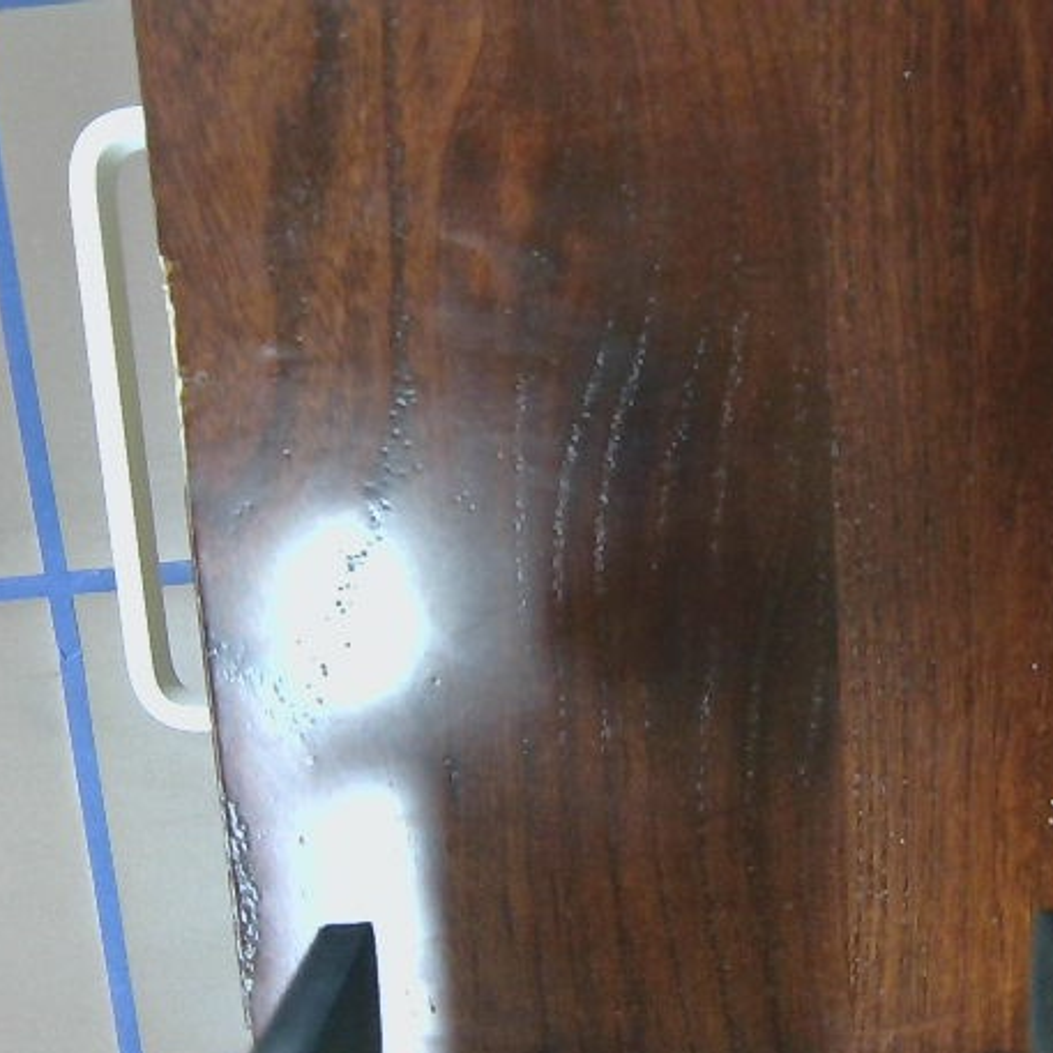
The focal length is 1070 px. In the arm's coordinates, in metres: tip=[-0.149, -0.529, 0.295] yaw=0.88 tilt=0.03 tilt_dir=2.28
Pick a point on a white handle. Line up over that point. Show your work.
White handle: pixel (114, 137)
Where the gripper would land: (668, 769)
Offset right in the picture ~ -0.141 m
Offset up in the picture ~ 0.160 m
Picture right, in the arm's axes = (cos(yaw), sin(yaw)) = (cos(0.88), sin(0.88)) = (0.637, 0.771)
Picture up, in the arm's axes = (-sin(yaw), cos(yaw)) = (-0.771, 0.637)
Move = offset right * picture right + offset up * picture up = -0.141 * (0.637, 0.771) + 0.160 * (-0.771, 0.637) = (-0.213, -0.007) m
New position = tip + move = (-0.149, -0.529) + (-0.213, -0.007) = (-0.362, -0.536) m
Distance to move = sqrt((-0.213)**2 + (-0.007)**2) = 0.213 m
Lined up before the move (within 0.02 m)? 0.213 >= 0.02, so no
